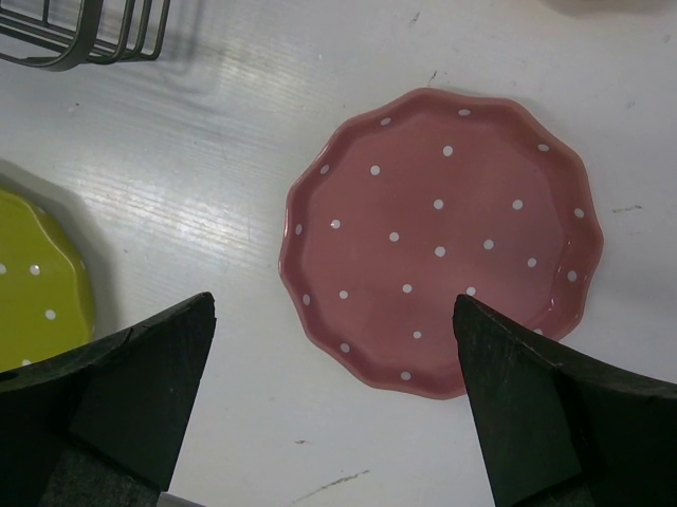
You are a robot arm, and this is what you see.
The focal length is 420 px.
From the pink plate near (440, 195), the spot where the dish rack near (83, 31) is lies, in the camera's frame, 16.5 centimetres left, 5.3 centimetres up and 9.8 centimetres back.
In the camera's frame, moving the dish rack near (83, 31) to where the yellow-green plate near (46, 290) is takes 11.3 centimetres left, 11.7 centimetres down and 13.4 centimetres forward.
